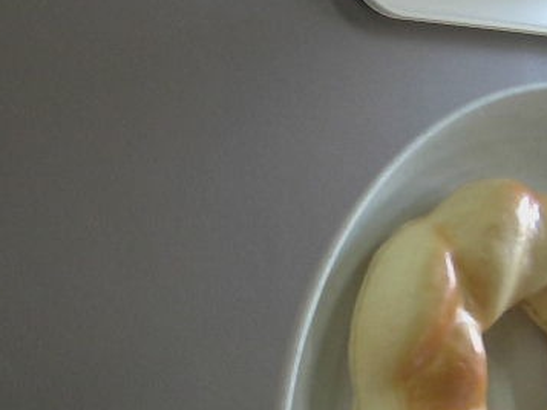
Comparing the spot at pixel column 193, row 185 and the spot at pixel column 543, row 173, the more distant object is the spot at pixel column 193, row 185.
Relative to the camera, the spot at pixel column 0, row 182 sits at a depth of 0.29 m.
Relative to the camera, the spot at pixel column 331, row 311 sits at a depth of 0.19 m.
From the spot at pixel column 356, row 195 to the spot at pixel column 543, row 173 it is 0.16 m.
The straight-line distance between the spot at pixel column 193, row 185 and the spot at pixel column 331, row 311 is 0.16 m.
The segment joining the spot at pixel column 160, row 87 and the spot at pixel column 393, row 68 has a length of 0.14 m.
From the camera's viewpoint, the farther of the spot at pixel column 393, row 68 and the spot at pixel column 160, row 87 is the spot at pixel column 393, row 68.
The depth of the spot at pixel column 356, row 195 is 0.38 m.
